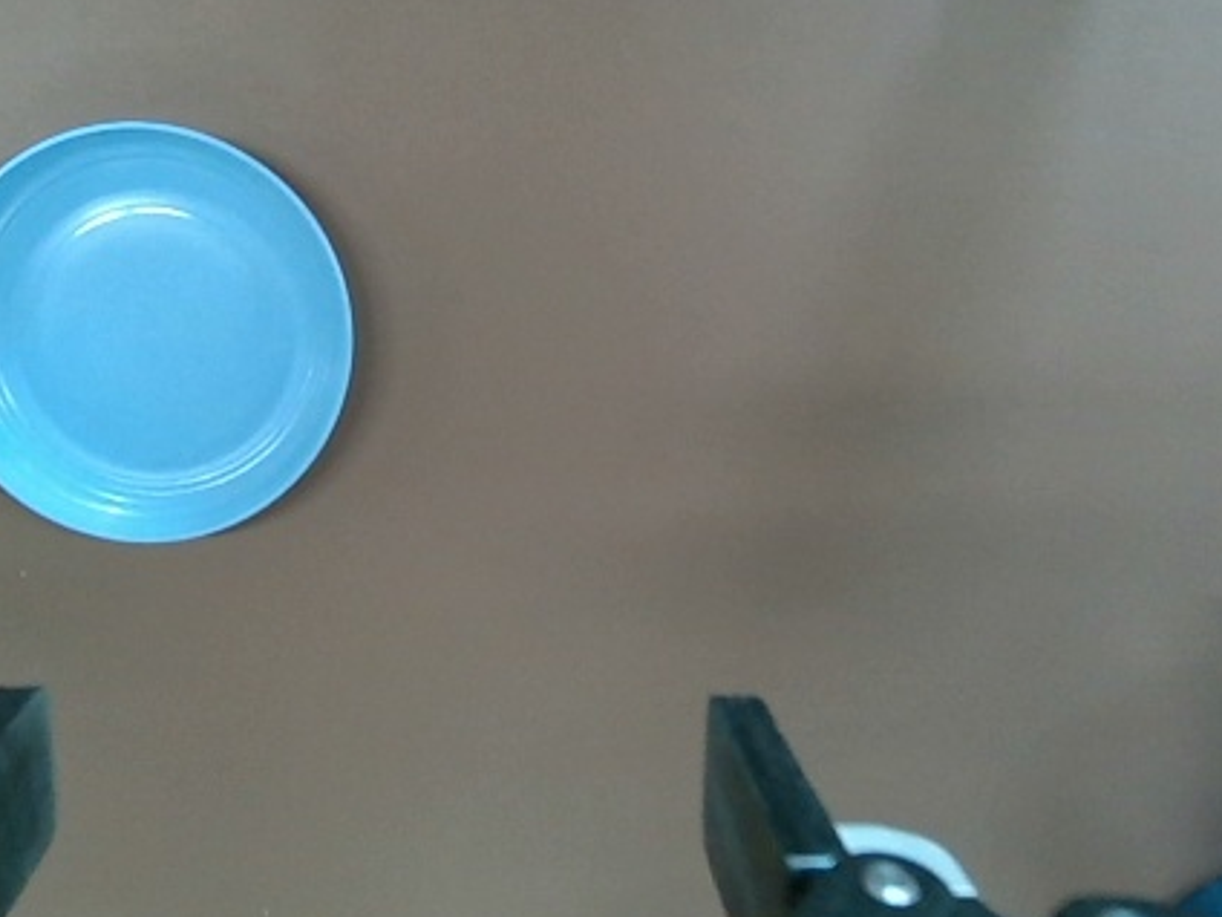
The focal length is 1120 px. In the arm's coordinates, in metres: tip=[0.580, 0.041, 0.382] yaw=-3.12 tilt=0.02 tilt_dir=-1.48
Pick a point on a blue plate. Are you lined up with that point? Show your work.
Blue plate: at (139, 298)
Spot straight below the gripper: (434, 366)
Gap right in the picture ≈ -0.140 m
Gap up in the picture ≈ 0.036 m
Picture right, in the arm's axes = (cos(yaw), sin(yaw)) = (cos(-3.12), sin(-3.12)) = (-1.000, -0.022)
Picture up, in the arm's axes = (-sin(yaw), cos(yaw)) = (0.022, -1.000)
Move = gap right × picture right + gap up × picture up = -0.140 × (-1.000, -0.022) + 0.036 × (0.022, -1.000) = (0.141, -0.033) m
Goal = tip + move = (0.580, 0.041) + (0.141, -0.033) = (0.721, 0.008) m
Length of the move = √(0.141² + (-0.033)²) = 0.145 m
Lined up (within 0.02 m)? 0.145 ≥ 0.02, so no
